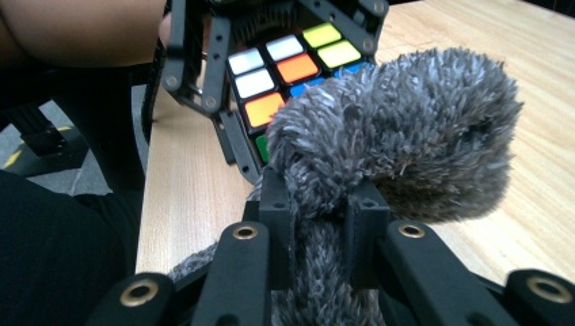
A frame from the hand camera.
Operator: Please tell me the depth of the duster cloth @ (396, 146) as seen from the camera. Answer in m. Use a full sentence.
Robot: The duster cloth @ (396, 146) appears at a camera distance of 0.084 metres.
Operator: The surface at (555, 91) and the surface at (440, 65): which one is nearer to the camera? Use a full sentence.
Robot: Depth-wise, of the surface at (555, 91) and the surface at (440, 65), the nearer is the surface at (440, 65).
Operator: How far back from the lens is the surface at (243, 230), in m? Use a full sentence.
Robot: From where the picture was taken, the surface at (243, 230) is about 0.069 metres away.
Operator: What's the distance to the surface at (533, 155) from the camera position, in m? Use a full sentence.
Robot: The surface at (533, 155) appears at a camera distance of 0.246 metres.
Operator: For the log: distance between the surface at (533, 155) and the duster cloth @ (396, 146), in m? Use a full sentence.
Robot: Measured point to point, the surface at (533, 155) and the duster cloth @ (396, 146) are 0.240 metres apart.
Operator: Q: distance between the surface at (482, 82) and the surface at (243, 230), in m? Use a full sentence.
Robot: As the crow flies, the surface at (482, 82) to the surface at (243, 230) is 0.076 metres.
